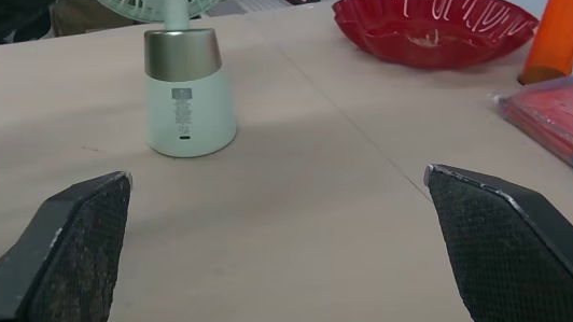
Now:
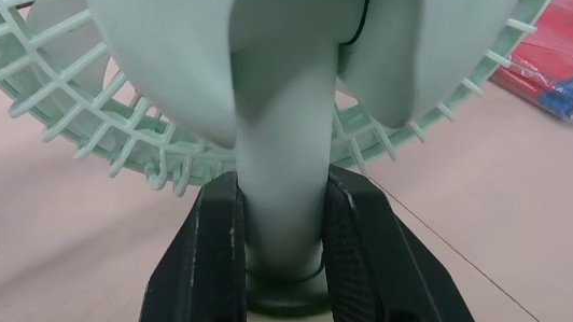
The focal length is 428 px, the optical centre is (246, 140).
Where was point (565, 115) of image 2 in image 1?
out of view
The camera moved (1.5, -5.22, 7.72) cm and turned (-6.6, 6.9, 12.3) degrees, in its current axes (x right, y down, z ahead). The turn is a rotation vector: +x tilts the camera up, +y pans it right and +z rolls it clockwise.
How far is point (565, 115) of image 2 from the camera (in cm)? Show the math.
Match in image 1: out of view, so can't triangulate
Depth by eye ≈ 26.2 cm
